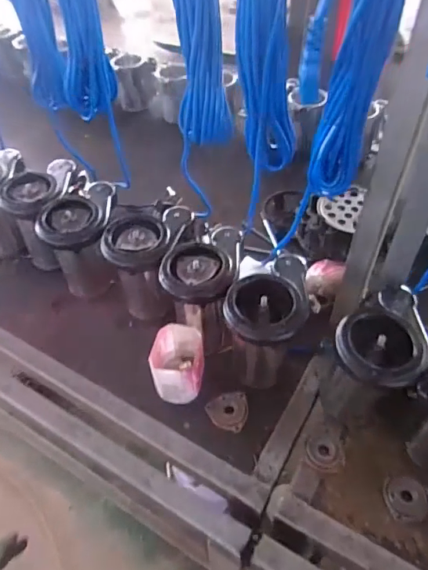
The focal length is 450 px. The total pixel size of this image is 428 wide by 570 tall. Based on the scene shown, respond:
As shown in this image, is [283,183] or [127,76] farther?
[127,76]

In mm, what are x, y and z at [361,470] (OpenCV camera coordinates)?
(219, 277, 670)

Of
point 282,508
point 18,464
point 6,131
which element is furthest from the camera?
point 18,464

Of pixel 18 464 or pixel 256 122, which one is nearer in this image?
pixel 256 122

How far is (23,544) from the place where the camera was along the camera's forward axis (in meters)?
0.52

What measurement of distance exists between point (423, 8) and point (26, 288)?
2.610 feet

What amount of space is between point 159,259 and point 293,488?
402 millimetres

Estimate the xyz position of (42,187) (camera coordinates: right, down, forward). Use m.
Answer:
(-0.326, -0.185, 0.852)

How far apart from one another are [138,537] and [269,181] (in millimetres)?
1043

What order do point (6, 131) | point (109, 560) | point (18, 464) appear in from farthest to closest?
point (18, 464)
point (109, 560)
point (6, 131)

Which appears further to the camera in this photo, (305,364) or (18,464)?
(18,464)

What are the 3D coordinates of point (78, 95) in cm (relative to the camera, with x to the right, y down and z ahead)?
(-21.0, -29.3, 69.3)

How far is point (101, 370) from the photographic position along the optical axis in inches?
32.88

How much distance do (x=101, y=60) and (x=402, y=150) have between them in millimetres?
446

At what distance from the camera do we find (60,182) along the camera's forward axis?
2.839ft

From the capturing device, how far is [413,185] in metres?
0.56

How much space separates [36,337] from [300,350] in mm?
500

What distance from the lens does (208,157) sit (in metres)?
1.15

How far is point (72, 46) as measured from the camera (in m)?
0.64

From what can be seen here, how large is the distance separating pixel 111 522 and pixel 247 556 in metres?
0.81

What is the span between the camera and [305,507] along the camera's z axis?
633 mm

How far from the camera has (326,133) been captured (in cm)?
51.3

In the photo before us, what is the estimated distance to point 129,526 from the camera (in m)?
1.29
